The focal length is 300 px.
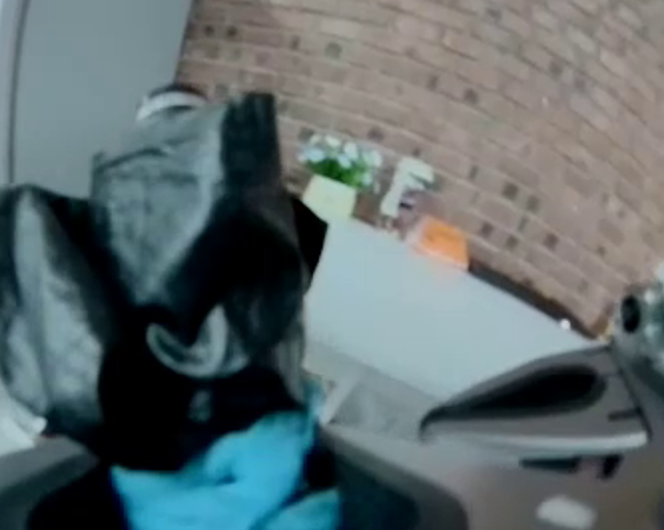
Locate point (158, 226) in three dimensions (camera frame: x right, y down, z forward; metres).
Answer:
(-0.043, -0.011, 0.067)

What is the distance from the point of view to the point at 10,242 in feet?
0.15

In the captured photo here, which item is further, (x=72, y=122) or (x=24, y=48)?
(x=72, y=122)

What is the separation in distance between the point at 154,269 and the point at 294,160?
2.614ft

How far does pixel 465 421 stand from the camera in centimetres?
13.5

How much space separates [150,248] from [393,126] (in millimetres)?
806

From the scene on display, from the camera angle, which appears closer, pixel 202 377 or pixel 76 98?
pixel 202 377

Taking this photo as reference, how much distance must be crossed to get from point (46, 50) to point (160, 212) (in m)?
0.57

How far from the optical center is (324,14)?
68.0 centimetres

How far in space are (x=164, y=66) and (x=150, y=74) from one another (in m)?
0.06

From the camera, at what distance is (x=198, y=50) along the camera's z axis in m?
0.71

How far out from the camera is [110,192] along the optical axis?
68 millimetres

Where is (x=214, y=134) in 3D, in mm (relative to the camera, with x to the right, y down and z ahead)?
(-30, -36, 74)

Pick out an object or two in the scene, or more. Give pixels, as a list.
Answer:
- bright blue band (226, 509)

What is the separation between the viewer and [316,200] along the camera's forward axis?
74.5cm

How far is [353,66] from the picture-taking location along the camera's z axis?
72.2 centimetres

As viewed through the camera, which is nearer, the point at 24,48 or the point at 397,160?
the point at 24,48

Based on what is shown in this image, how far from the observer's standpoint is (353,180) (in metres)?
0.72
